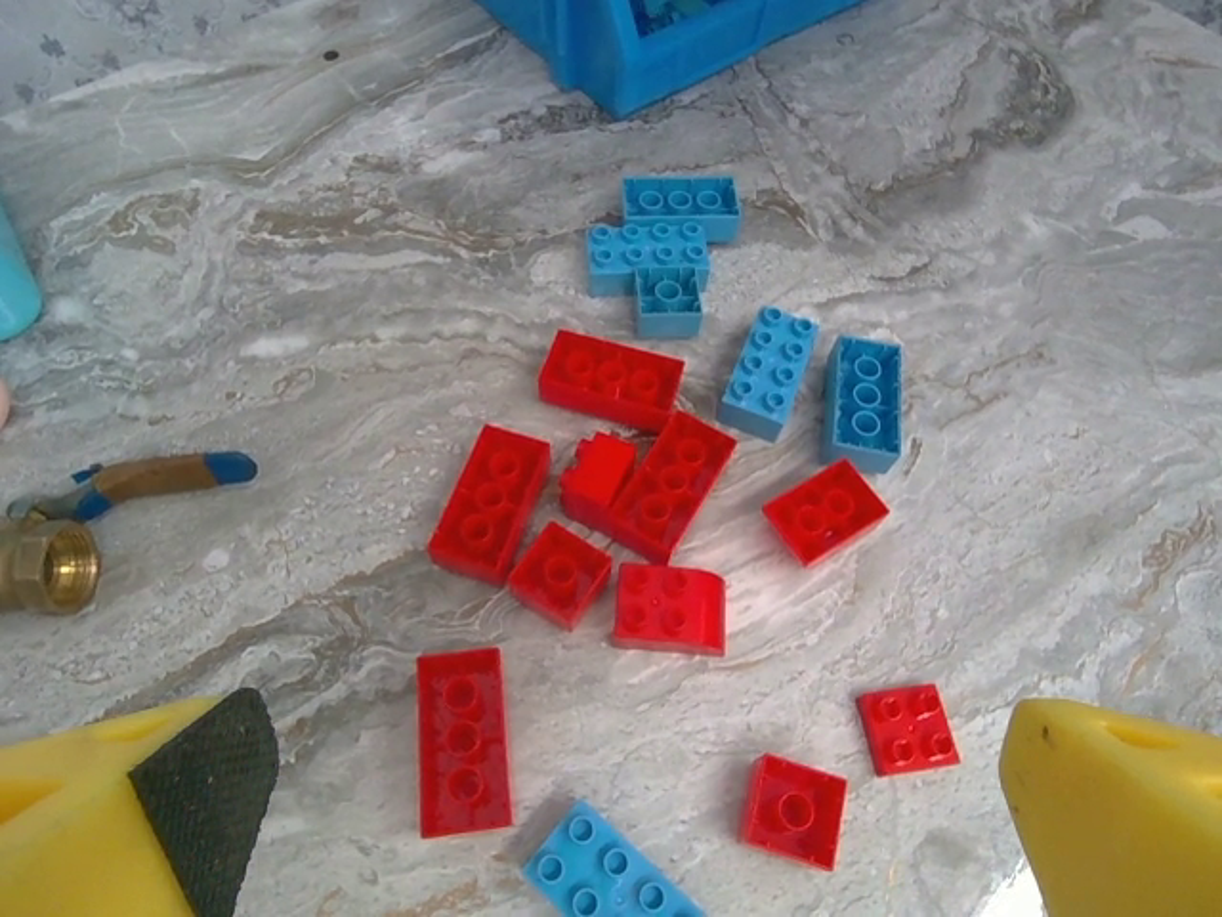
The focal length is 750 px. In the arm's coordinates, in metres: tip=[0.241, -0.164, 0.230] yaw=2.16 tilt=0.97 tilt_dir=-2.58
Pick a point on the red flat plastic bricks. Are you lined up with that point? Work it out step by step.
Red flat plastic bricks: pixel (631, 480)
Spot straight below the gripper: (610, 838)
Gap right in the image ≈ 0.008 m
Gap up in the image ≈ 0.139 m
Image right, in the arm's axes = (cos(yaw), sin(yaw)) = (cos(2.16), sin(2.16)) = (-0.556, 0.831)
Image up, in the arm's axes = (-sin(yaw), cos(yaw)) = (-0.831, -0.556)
Move = gap right × image right + gap up × image up = 0.008 × (-0.556, 0.831) + 0.139 × (-0.831, -0.556) = (-0.120, -0.071) m
Goal = tip + move = (0.241, -0.164) + (-0.120, -0.071) = (0.121, -0.235) m
Length of the move = √((-0.120)² + (-0.071)²) = 0.139 m
Lined up (within 0.02 m)? 0.139 ≥ 0.02, so no
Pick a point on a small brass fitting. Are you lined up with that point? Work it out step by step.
Small brass fitting: pixel (48, 562)
Spot straight below the gripper: (610, 838)
Gap right in the image ≈ -0.223 m
Gap up in the image ≈ 0.094 m
Image right, in the arm's axes = (cos(yaw), sin(yaw)) = (cos(2.16), sin(2.16)) = (-0.556, 0.831)
Image up, in the arm's axes = (-sin(yaw), cos(yaw)) = (-0.831, -0.556)
Move = gap right × image right + gap up × image up = -0.223 × (-0.556, 0.831) + 0.094 × (-0.831, -0.556) = (0.046, -0.238) m
Goal = tip + move = (0.241, -0.164) + (0.046, -0.238) = (0.287, -0.402) m
Length of the move = √(0.046² + (-0.238)²) = 0.242 m
Lined up (within 0.02 m)? 0.242 ≥ 0.02, so no
